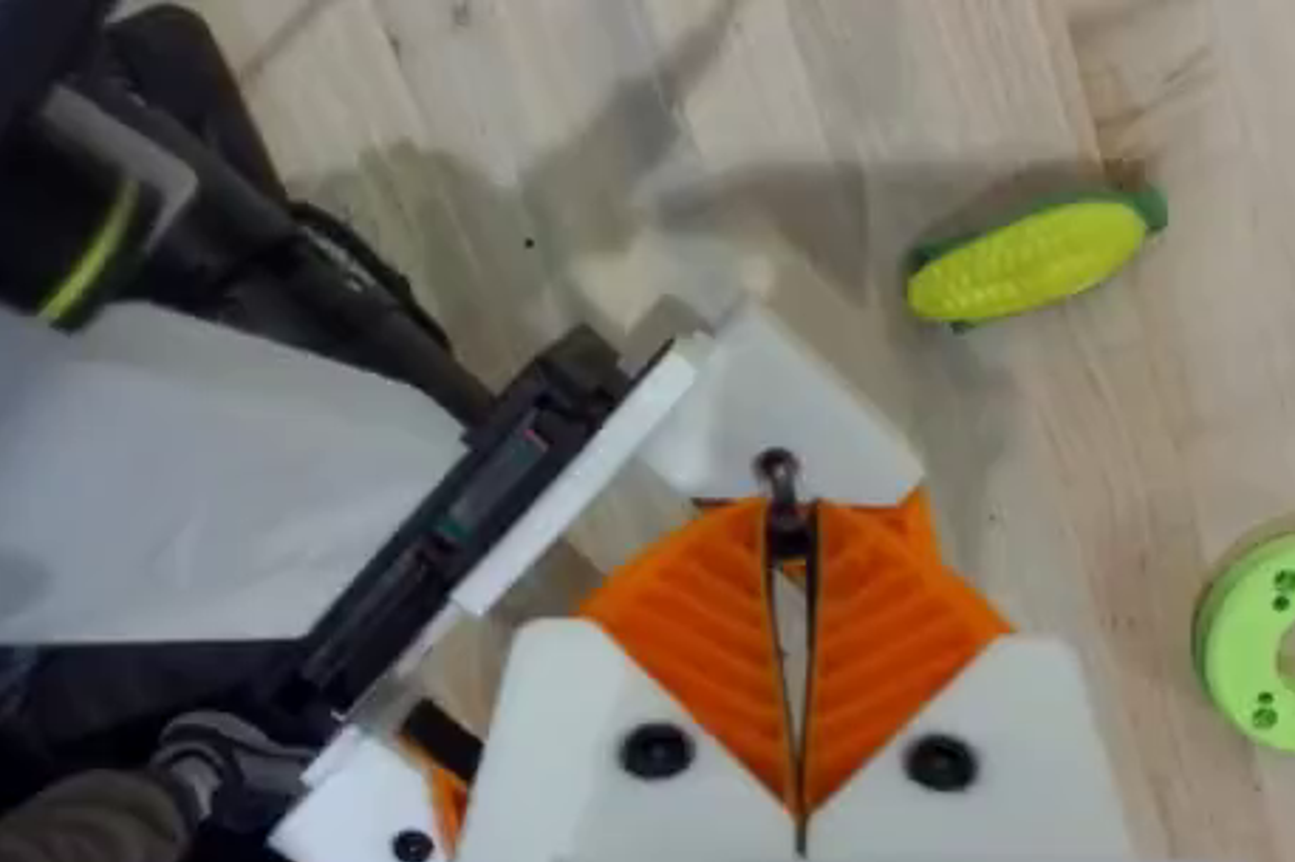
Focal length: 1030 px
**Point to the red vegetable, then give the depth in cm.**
no red vegetable in view

